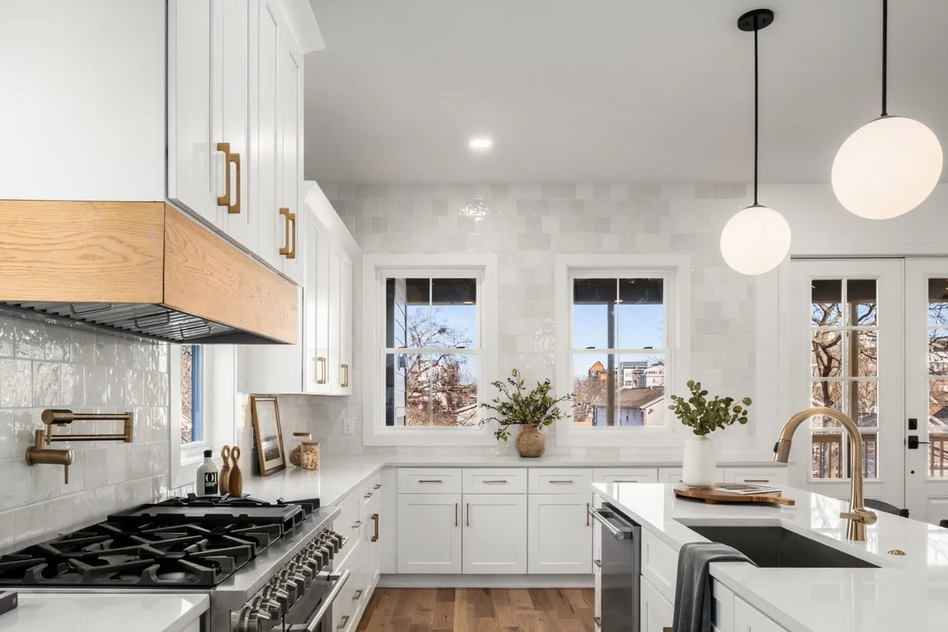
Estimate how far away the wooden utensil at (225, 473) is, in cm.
281.6
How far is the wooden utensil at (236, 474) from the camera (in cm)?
275.8
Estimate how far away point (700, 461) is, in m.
2.570
